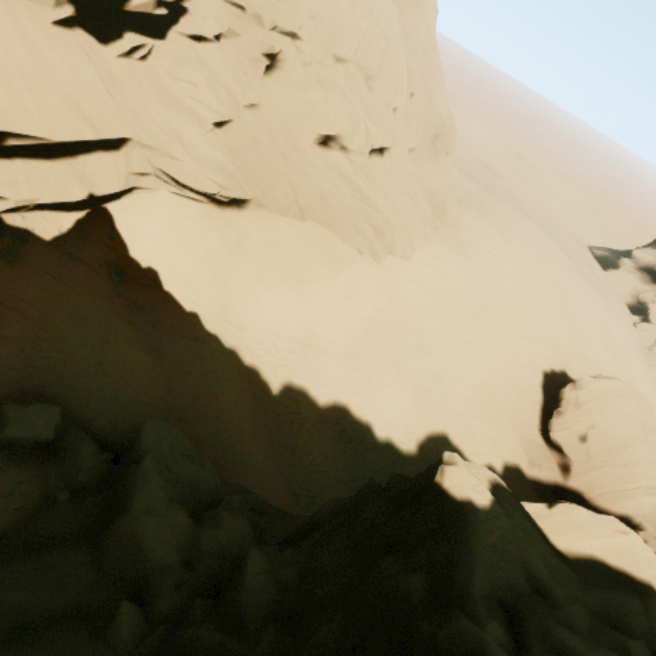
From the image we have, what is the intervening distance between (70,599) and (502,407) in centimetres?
2657

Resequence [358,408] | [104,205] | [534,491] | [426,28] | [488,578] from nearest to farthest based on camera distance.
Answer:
[488,578] → [104,205] → [358,408] → [534,491] → [426,28]

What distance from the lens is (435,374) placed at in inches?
1111

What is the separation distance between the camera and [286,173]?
2266cm

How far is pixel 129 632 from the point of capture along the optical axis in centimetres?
911

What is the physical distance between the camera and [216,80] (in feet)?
59.9

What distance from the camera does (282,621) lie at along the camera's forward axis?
898cm

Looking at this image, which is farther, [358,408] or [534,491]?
[534,491]

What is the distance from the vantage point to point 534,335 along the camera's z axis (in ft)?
120

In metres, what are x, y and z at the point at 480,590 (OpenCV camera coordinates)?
(2.60, 4.54, 8.45)

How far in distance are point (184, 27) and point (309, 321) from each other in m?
15.0

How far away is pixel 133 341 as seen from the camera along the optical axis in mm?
16612

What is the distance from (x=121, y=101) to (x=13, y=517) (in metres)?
13.7

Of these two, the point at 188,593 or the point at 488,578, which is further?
the point at 188,593

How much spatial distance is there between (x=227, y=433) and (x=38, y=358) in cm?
747

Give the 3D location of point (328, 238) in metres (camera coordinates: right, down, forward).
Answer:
(-0.04, -5.13, 25.26)

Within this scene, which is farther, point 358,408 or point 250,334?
point 358,408

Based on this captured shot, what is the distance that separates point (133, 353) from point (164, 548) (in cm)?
786

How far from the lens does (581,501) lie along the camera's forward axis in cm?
2870

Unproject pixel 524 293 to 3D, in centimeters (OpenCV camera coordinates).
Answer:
(1640, -307, 3919)

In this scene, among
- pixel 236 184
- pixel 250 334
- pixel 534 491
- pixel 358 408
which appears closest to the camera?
pixel 236 184

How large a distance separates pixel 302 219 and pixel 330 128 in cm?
497

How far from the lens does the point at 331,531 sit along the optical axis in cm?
1035
